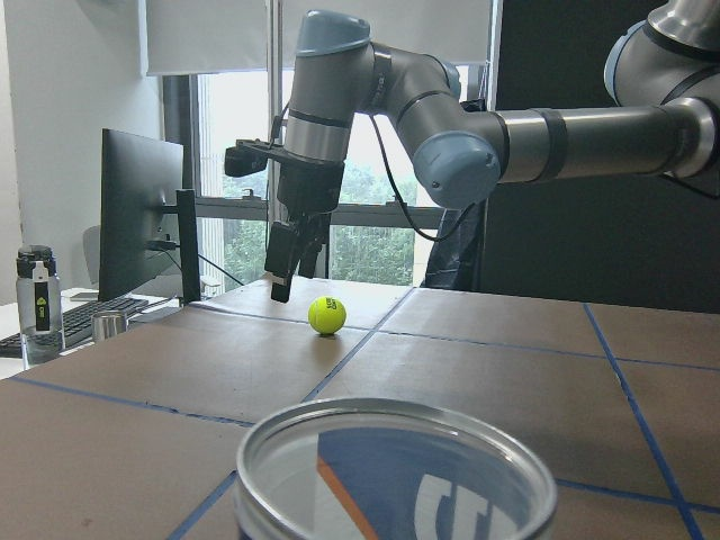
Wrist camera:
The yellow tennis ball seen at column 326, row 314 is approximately 6.4cm in width.
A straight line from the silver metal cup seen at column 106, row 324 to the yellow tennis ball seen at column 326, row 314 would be 39.5cm long.
